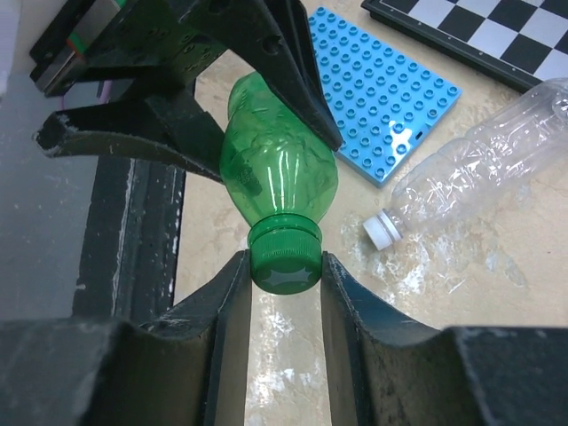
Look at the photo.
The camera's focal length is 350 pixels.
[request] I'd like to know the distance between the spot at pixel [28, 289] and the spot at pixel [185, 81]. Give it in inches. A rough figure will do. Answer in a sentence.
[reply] Measured point to point, the spot at pixel [28, 289] and the spot at pixel [185, 81] are 13 inches apart.
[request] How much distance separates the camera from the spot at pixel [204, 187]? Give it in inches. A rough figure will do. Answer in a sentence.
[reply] The z-distance from the camera to the spot at pixel [204, 187] is 15 inches.
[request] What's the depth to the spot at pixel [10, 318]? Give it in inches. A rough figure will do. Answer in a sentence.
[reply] The distance between the lens and the spot at pixel [10, 318] is 15 inches.
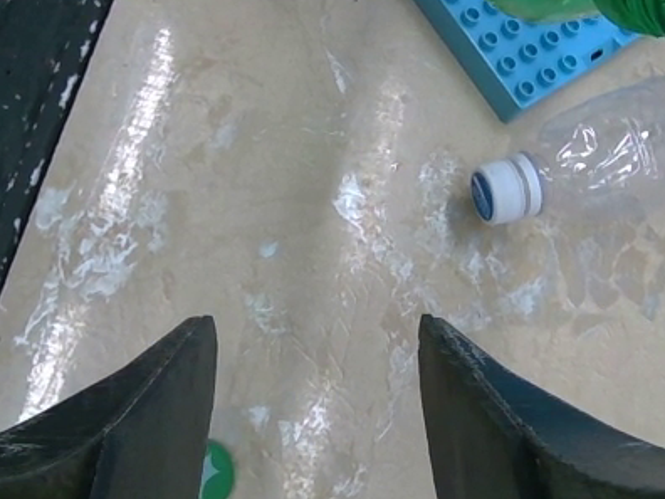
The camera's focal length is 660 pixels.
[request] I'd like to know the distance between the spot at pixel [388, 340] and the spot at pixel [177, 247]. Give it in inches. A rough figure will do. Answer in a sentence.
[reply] Measured point to point, the spot at pixel [388, 340] and the spot at pixel [177, 247] are 4 inches apart.
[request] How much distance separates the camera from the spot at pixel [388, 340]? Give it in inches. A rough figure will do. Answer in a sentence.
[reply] The z-distance from the camera to the spot at pixel [388, 340] is 12 inches.
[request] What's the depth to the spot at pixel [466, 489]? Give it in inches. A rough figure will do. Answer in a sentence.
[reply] The distance between the lens and the spot at pixel [466, 489] is 4 inches.
